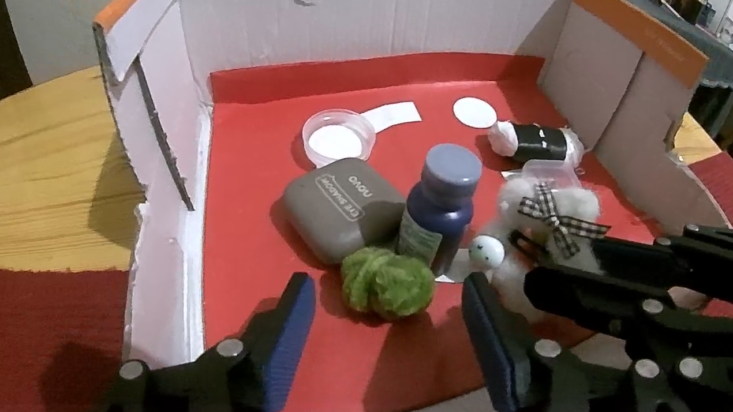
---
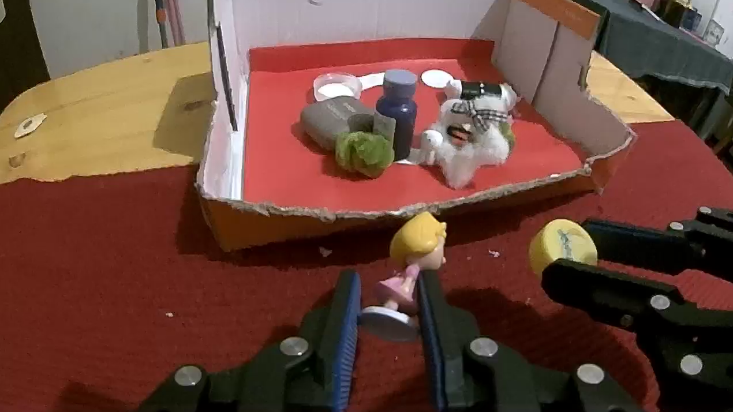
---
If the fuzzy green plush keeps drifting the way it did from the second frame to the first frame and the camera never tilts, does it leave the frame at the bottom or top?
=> bottom
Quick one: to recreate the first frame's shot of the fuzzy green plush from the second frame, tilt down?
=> no
